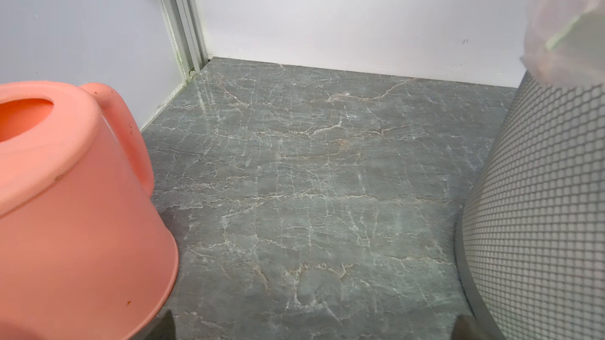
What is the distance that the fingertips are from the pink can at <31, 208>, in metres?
0.10
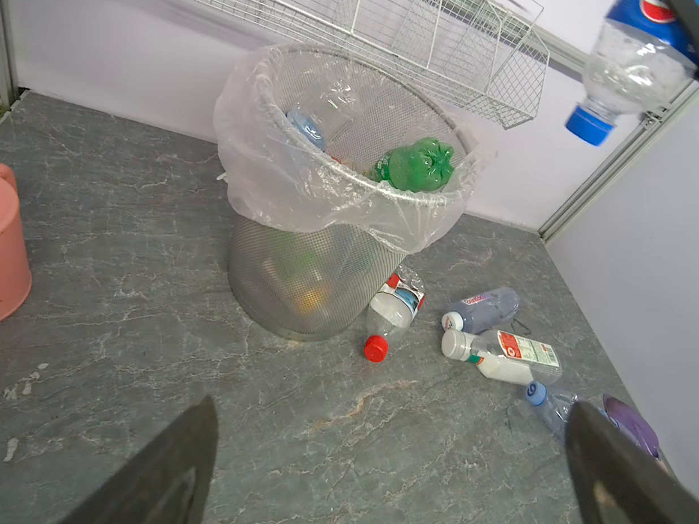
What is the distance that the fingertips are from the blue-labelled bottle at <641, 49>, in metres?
0.28
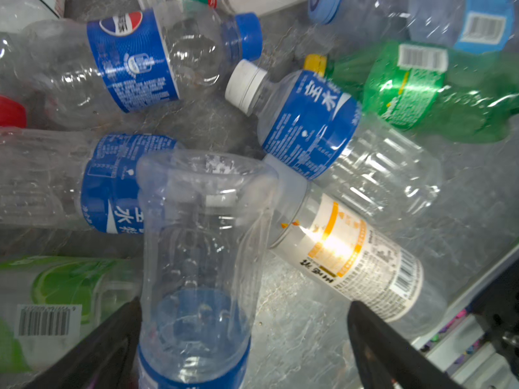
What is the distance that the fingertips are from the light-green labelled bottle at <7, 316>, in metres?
0.13
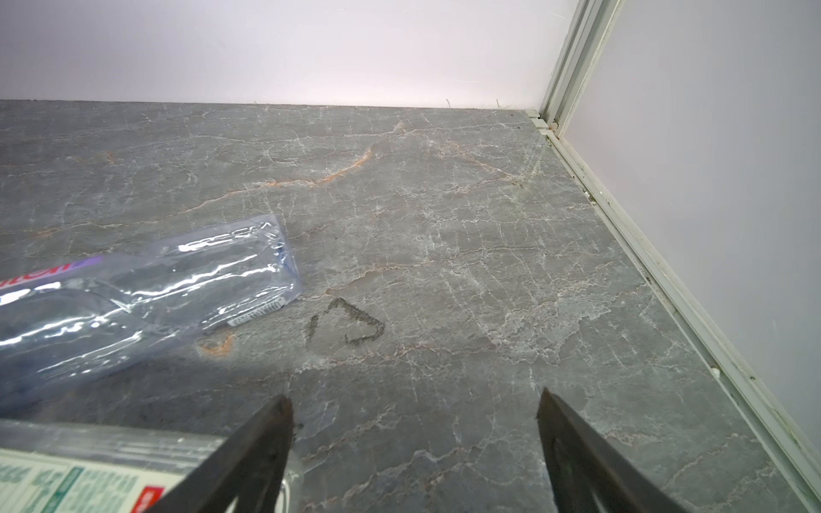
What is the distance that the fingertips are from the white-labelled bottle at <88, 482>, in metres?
0.10
